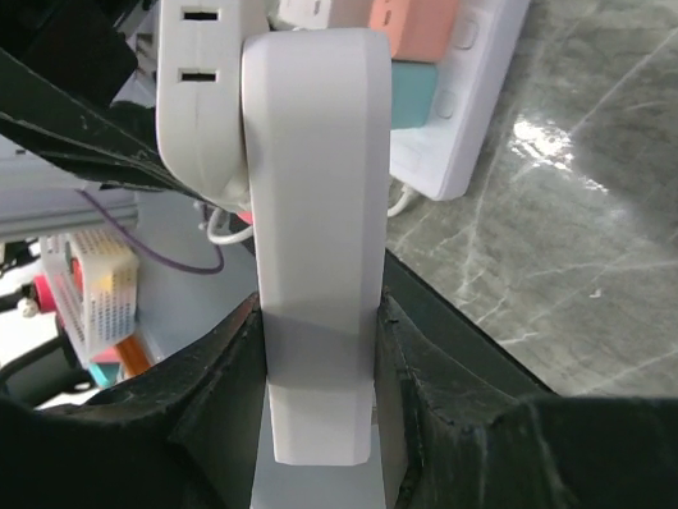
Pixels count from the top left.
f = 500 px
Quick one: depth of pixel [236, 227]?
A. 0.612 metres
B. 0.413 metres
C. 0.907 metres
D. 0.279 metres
A
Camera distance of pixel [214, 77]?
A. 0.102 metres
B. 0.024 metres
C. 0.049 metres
A
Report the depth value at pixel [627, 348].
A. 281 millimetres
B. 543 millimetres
A
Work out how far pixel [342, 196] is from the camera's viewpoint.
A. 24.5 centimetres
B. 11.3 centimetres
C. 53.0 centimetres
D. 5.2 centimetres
B
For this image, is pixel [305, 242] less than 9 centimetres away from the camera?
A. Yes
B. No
B
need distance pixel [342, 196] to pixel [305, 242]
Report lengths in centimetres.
1.4 centimetres.
